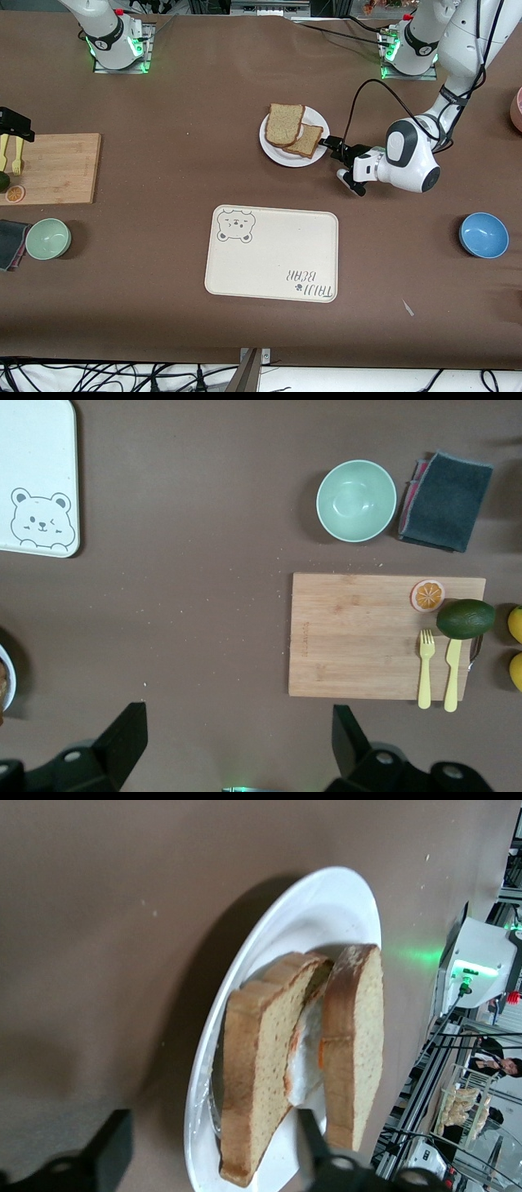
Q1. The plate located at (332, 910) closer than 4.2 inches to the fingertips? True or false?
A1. False

